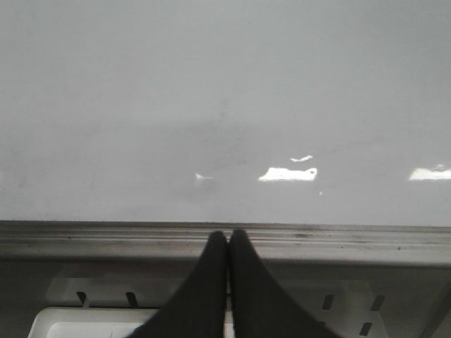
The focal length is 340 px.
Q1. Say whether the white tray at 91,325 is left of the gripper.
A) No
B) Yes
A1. B

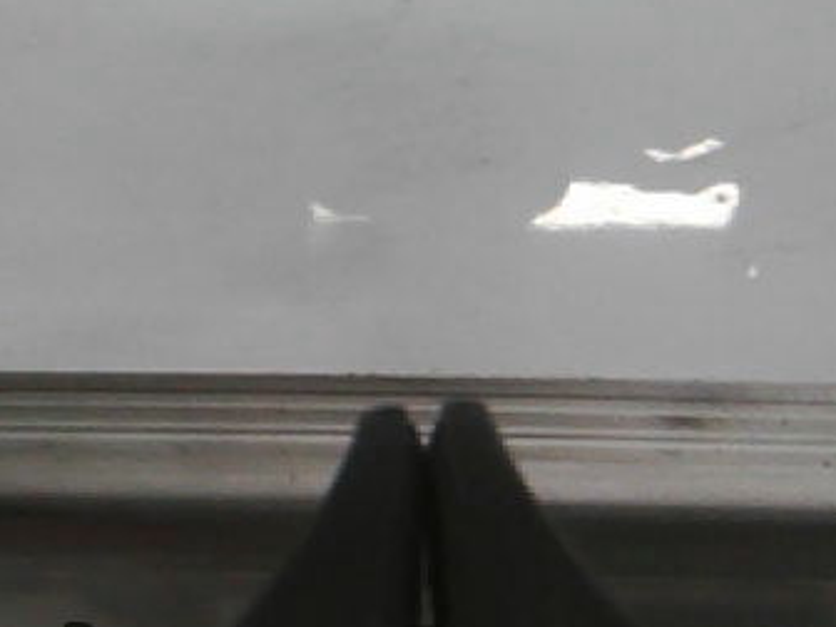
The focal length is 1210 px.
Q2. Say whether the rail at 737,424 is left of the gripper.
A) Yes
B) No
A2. B

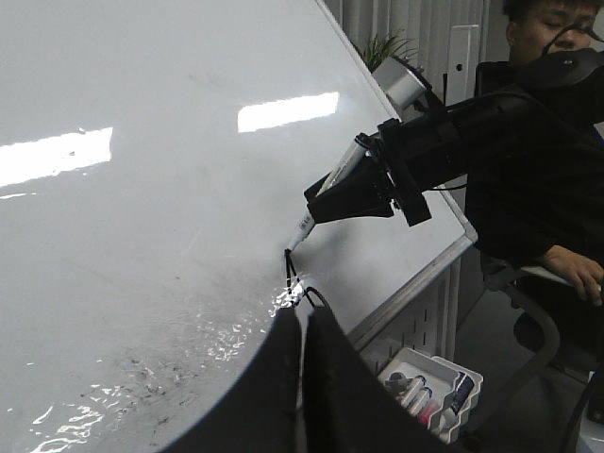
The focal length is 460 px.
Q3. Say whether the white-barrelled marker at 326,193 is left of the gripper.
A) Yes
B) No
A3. B

